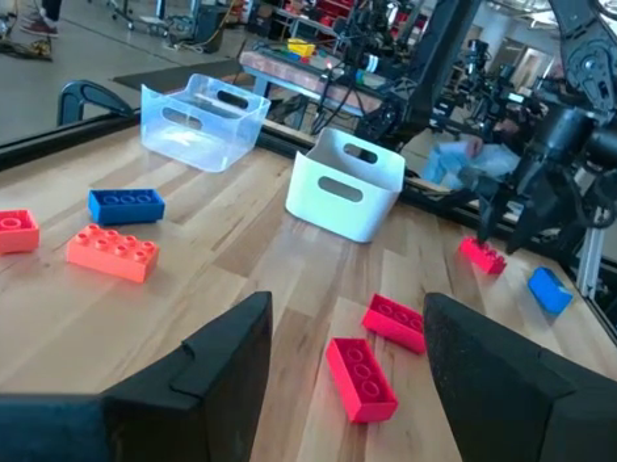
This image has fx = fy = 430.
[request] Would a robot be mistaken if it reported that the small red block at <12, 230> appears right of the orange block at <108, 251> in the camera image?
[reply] yes
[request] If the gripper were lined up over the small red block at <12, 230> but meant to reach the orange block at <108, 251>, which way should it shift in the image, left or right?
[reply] right
